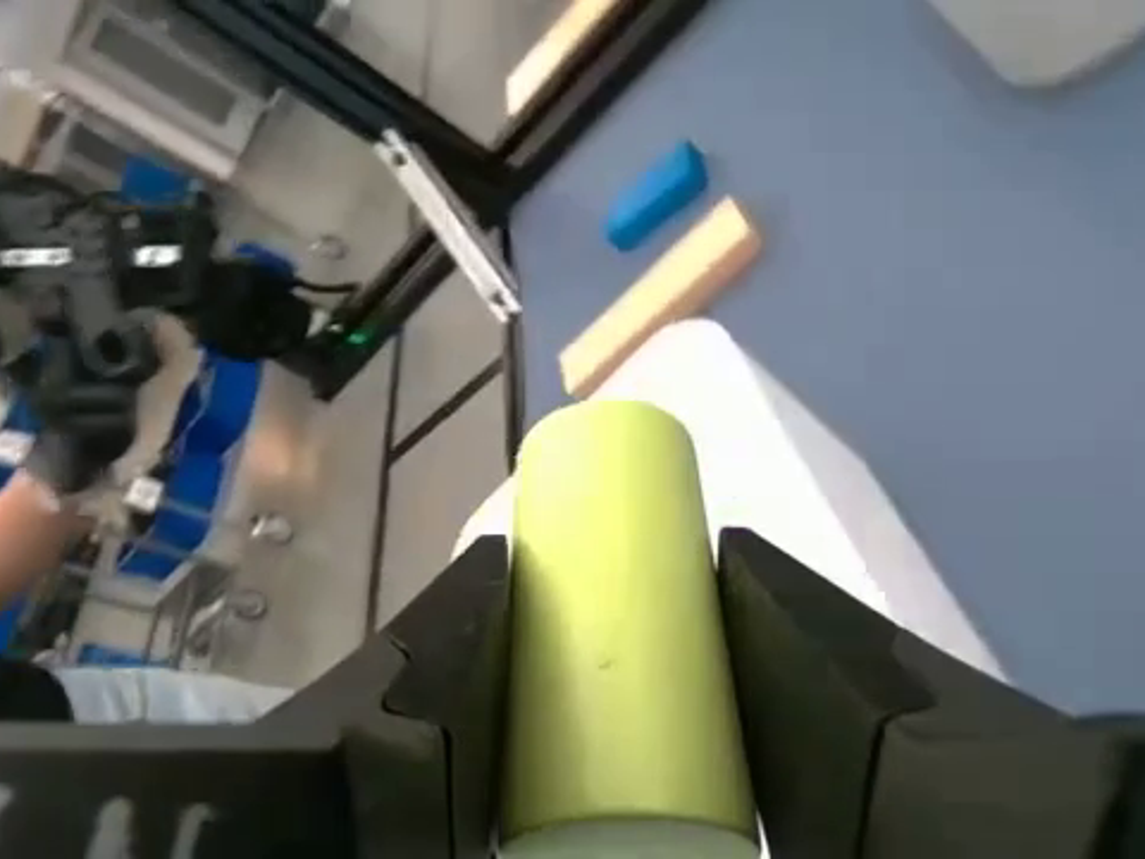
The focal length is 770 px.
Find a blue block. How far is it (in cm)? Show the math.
Location: (659, 194)
Edge pixels: (607, 240), (703, 157)
Span in pixels = √((703 - 607)² + (240 - 157)²) = 127 px
Actual span ≈ 6.5 cm
Distance from the camera = focal length × actual span / span in pixels = 770 × 6.5 / 127 = 39.4 cm
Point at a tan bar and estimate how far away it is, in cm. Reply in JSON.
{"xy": [659, 292], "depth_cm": 36.9}
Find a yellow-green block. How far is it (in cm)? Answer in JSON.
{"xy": [621, 626], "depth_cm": 8.5}
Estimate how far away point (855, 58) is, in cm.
33.9
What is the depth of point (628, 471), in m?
0.101
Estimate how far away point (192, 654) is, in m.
2.471
